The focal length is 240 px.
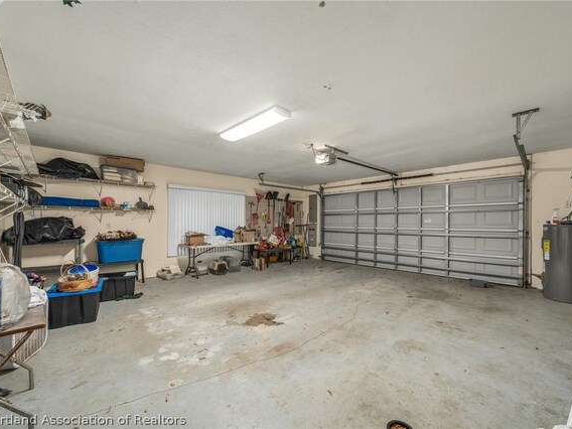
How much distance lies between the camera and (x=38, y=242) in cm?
386

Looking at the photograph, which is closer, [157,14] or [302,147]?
[157,14]

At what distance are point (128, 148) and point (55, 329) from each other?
294 cm

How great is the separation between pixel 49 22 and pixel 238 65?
1173mm

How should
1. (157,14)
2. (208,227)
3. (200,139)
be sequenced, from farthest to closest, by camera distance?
(208,227)
(200,139)
(157,14)

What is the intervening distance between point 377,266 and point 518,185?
141 inches

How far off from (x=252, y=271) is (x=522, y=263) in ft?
18.7

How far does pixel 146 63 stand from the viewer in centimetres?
197

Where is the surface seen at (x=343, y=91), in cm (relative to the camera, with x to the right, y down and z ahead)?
(56, -119, 230)

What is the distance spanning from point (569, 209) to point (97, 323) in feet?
24.7

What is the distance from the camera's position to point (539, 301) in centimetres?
373

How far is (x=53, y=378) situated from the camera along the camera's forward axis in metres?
1.98

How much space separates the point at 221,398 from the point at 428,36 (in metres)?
2.87

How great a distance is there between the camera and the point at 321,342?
8.18 ft

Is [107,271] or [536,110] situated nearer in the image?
[536,110]

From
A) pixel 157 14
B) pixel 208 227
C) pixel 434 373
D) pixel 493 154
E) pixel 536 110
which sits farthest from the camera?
pixel 208 227

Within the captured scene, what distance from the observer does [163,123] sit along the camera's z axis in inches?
125

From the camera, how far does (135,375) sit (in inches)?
79.0

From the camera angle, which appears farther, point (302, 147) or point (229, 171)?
point (229, 171)

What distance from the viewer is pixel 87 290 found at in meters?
3.04

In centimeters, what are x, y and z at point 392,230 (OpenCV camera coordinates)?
(291, 43, 647)

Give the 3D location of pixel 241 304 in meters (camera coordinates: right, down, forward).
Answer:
(-0.67, 1.36, 3.67)

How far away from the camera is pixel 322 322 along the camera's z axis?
2.99 m
